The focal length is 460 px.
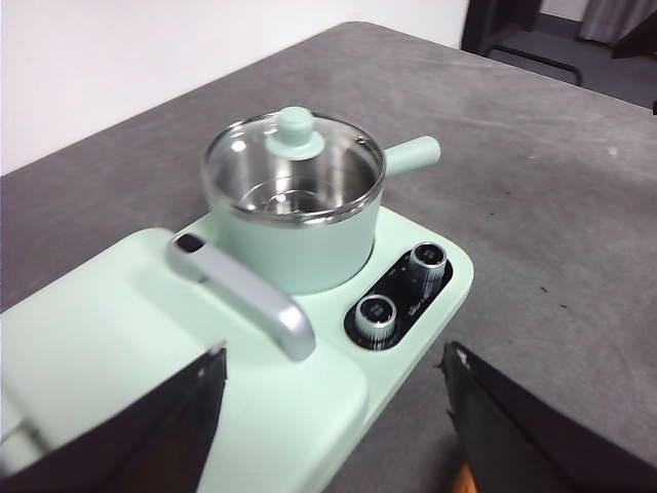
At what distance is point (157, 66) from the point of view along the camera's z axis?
713 mm

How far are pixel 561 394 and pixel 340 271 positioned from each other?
22.3 cm

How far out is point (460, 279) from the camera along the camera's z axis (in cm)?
43.0

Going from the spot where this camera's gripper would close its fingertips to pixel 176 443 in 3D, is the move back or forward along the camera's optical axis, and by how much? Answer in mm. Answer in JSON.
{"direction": "back", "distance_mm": 31}

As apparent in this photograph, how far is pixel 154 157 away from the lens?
0.644 m

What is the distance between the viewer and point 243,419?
30.4 centimetres

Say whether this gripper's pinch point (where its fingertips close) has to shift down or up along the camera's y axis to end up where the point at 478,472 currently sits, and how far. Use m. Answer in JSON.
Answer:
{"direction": "down", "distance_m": 0.019}

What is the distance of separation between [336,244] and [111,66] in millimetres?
489

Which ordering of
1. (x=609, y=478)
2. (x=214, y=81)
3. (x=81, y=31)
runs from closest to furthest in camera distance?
(x=609, y=478) < (x=81, y=31) < (x=214, y=81)

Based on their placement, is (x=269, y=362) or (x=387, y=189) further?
(x=387, y=189)

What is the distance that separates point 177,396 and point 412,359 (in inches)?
11.82

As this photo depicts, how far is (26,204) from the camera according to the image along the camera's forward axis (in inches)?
22.36

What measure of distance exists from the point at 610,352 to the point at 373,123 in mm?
454

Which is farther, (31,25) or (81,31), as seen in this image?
(81,31)

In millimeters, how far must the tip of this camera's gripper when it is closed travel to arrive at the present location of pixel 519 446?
52

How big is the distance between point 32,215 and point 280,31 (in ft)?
1.826

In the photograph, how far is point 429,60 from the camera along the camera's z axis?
2.944 ft

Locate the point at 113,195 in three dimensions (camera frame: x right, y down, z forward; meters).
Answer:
(-0.278, -0.064, 0.584)

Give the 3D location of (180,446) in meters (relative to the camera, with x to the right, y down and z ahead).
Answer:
(-0.031, 0.040, 0.094)

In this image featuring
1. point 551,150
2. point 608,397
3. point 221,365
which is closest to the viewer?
point 221,365

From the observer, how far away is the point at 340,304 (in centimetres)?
40.4

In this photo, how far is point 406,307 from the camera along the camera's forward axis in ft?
1.317

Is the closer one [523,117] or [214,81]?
[523,117]

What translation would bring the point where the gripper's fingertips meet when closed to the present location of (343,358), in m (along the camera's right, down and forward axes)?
(0.004, 0.051, 0.212)

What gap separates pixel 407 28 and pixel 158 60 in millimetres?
767

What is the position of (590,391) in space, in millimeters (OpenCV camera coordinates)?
(226, 129, 416)

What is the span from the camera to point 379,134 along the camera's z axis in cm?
70.8
